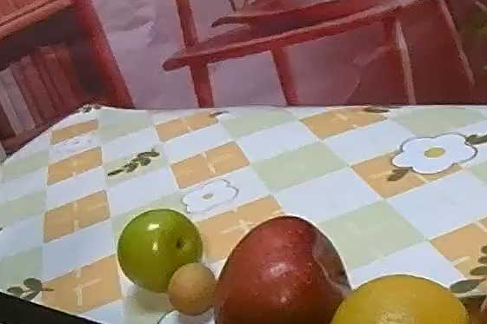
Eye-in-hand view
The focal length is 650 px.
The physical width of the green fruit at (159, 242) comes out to 4.6 centimeters.
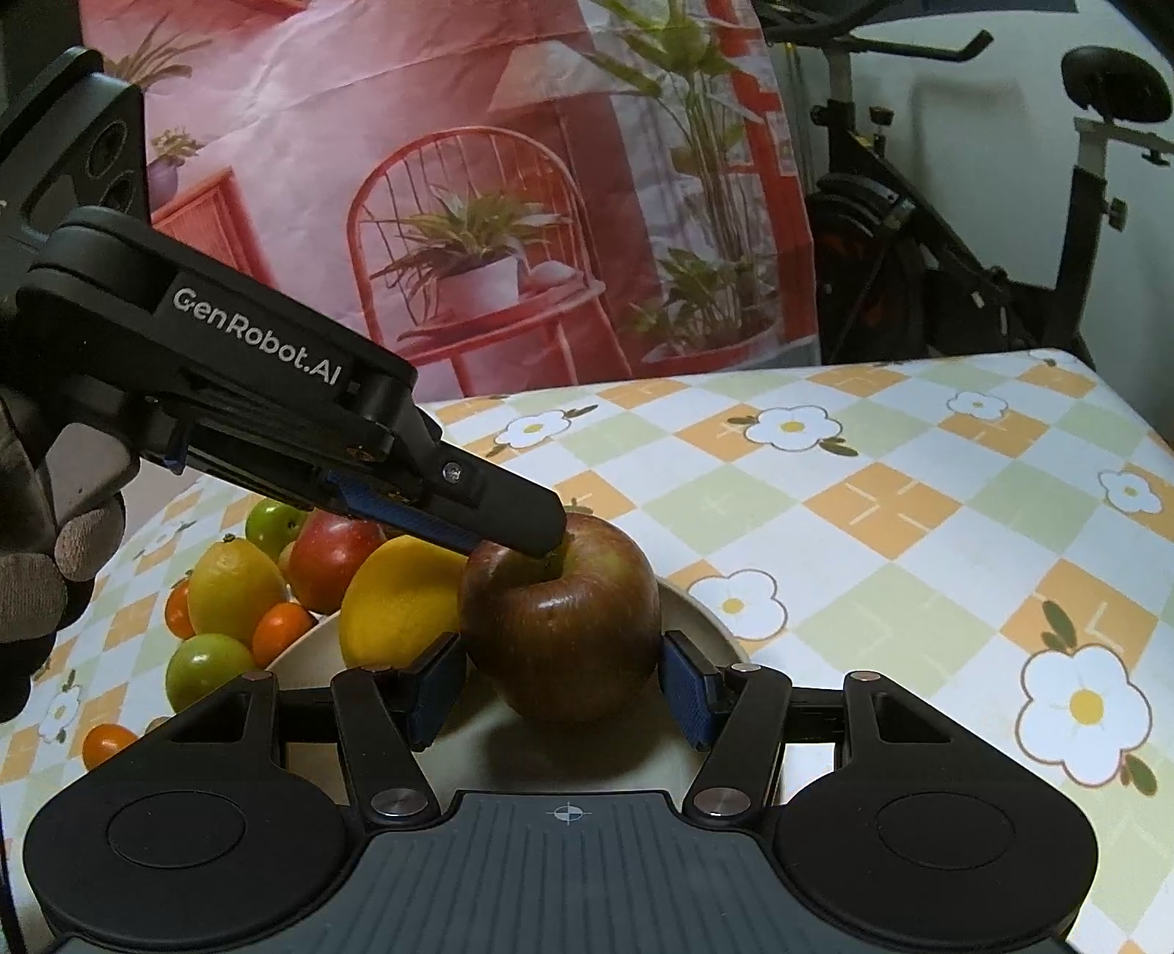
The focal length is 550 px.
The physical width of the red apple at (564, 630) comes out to 5.1 centimeters.
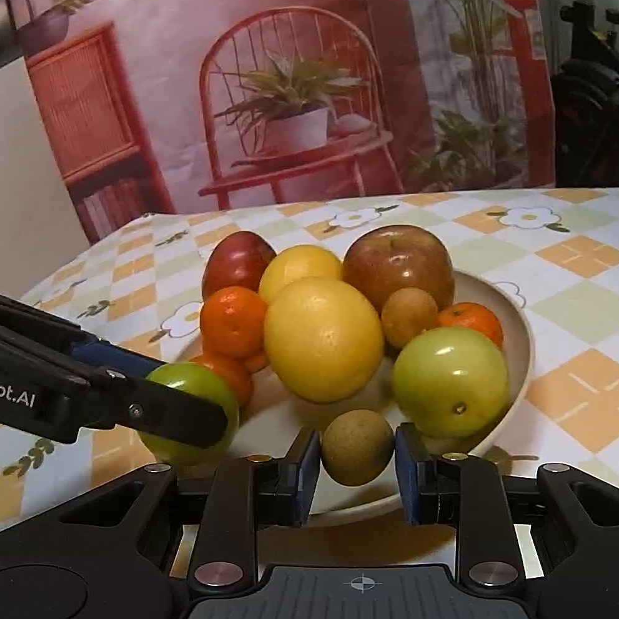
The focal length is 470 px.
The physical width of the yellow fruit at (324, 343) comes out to 5.3 centimeters.
